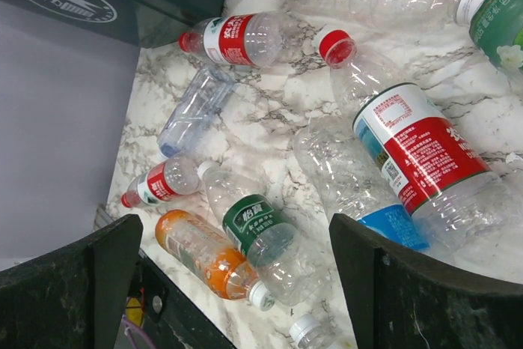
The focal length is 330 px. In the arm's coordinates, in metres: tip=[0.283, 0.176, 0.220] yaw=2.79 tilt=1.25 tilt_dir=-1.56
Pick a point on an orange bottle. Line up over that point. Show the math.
Orange bottle: pixel (191, 240)
Spot straight below the gripper: (407, 231)
Gap right in the picture ≈ -0.257 m
Gap up in the picture ≈ -0.002 m
Picture right, in the arm's axes = (cos(yaw), sin(yaw)) = (cos(2.79), sin(2.79)) = (-0.939, 0.344)
Picture up, in the arm's axes = (-sin(yaw), cos(yaw)) = (-0.344, -0.939)
Move = gap right * picture right + gap up * picture up = -0.257 * (-0.939, 0.344) + (-0.002) * (-0.344, -0.939) = (0.242, -0.087) m
New position = tip + move = (0.283, 0.176) + (0.242, -0.087) = (0.525, 0.089) m
Distance to move = sqrt(0.242^2 + (-0.087)^2) = 0.257 m
Lined up already (within 0.02 m)? 0.257 >= 0.02, so no
